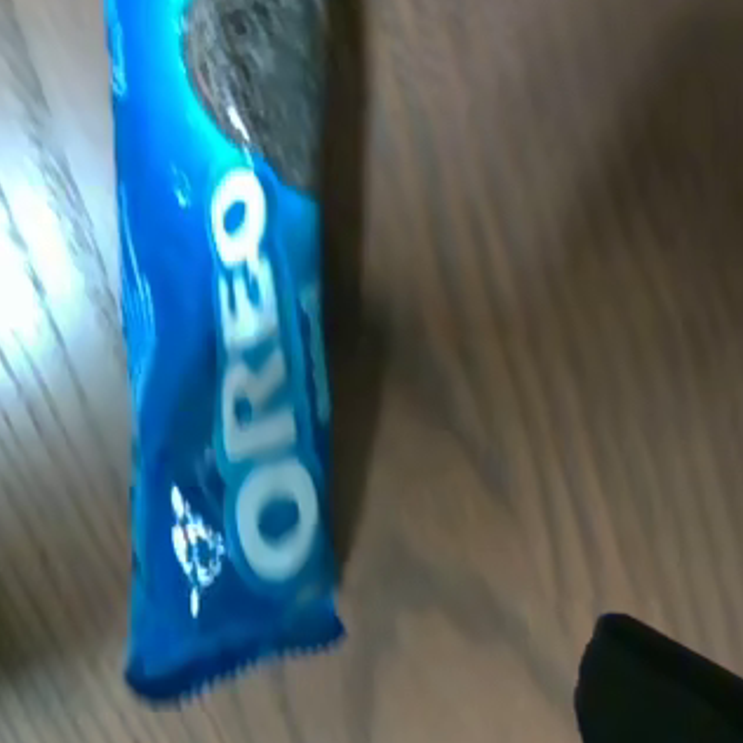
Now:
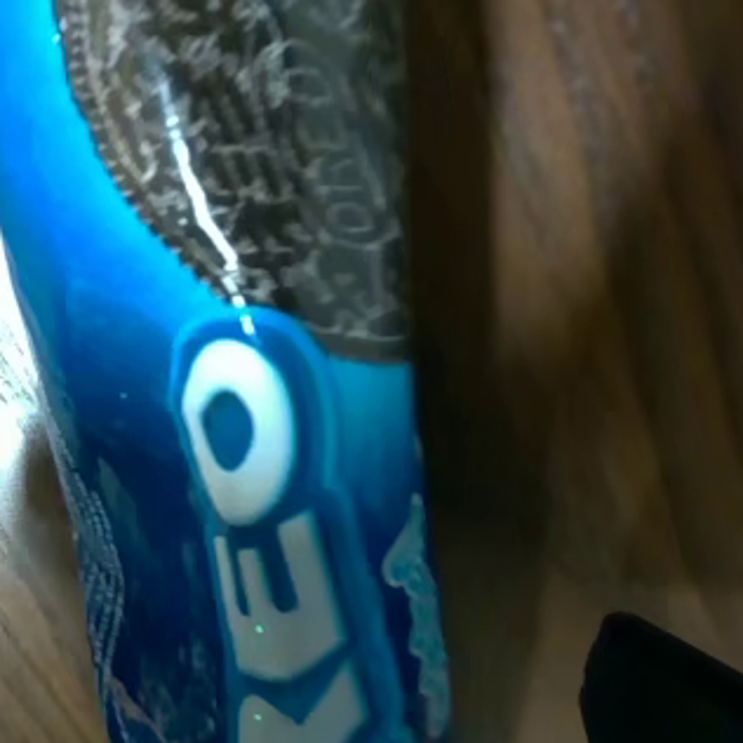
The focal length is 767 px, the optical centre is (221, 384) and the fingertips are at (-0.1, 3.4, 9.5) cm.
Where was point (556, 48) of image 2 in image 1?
[399, 81]
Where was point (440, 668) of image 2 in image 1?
[324, 376]
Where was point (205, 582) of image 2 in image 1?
[211, 297]
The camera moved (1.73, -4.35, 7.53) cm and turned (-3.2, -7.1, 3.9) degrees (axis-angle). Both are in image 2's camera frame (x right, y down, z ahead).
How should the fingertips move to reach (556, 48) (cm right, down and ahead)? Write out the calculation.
In image 1: (399, 81)
Lens distortion: small
With the camera's turn undone = (399, 81) rotated by (3.2, 7.1, -3.9) degrees = (484, 2)
Shift in x = 484 − 556 = -72 px
Pixels from centre = 484 − 221 = 263 px
Depth = (focal length × move right − pixels from centre × move ahead) / shift = (767 × 1.73 − 263 × 7.53) / (-72) = (1326.91 − 1980.39) / (-72) = -653.48 / (-72) = 9.1 cm
Right of the camera = (x − centre x) × depth / focal length = (556 − 221) × 9.1 / 767 = 4.0 cm
Down from the camera = (y − centre y) × depth / focal length = (48 − 384) × 9.1 / 767 = -4.0 cm
Offset = (right, down, depth) − fingertips = (4.0, -4.0, 9.1) − (-0.1, 3.4, 9.5) = (4.1, -7.4, -0.4) cm
If I closed now, would that point be between the fingertips? no
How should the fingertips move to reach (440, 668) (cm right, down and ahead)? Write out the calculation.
In image 1: (324, 376)
Lens distortion: small
With the camera's turn undone = (324, 376) rotated by (3.2, 7.1, -3.9) degrees = (421, 322)
Shift in y = 322 − 668 = -346 px
Pixels from centre = 322 − 384 = -62 px
Depth = (focal length × move down − pixels from centre × move ahead) / shift = (767 × (-4.35) − (-62) × 7.53) / (-346) = (-3336.45 − (-466.86)) / (-346) = -2869.59 / (-346) = 8.3 cm
Right of the camera = (x − centre x) × depth / focal length = (440 − 221) × 8.3 / 767 = 2.4 cm
Down from the camera = (y − centre y) × depth / focal length = (668 − 384) × 8.3 / 767 = 3.1 cm
Offset = (right, down, depth) − fingertips = (2.4, 3.1, 8.3) − (-0.1, 3.4, 9.5) = (2.5, -0.3, -1.2) cm
If I closed now, would that point be between the fingertips? maybe
